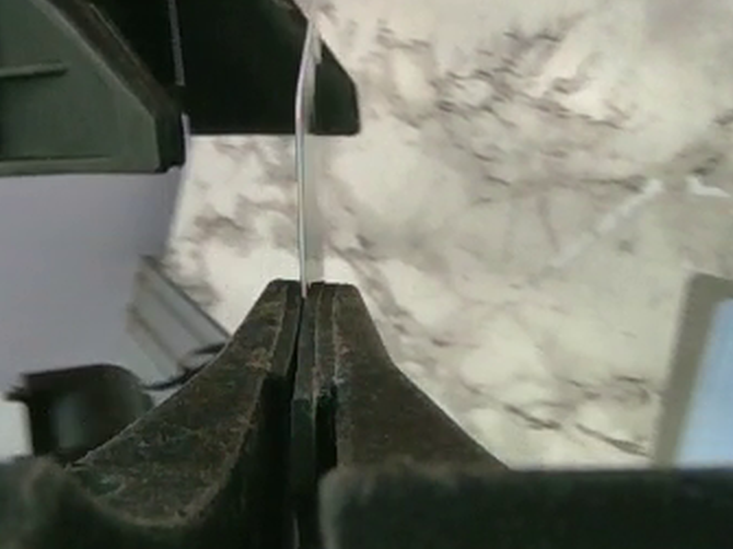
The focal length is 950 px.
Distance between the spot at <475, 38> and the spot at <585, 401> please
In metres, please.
0.181

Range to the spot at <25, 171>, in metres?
0.221

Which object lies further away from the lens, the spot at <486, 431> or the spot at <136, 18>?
spot at <486, 431>

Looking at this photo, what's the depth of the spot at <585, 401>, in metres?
0.369

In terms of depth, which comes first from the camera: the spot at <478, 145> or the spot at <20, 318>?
spot at <478, 145>

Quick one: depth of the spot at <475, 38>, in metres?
0.445

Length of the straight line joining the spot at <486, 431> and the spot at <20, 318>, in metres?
0.485

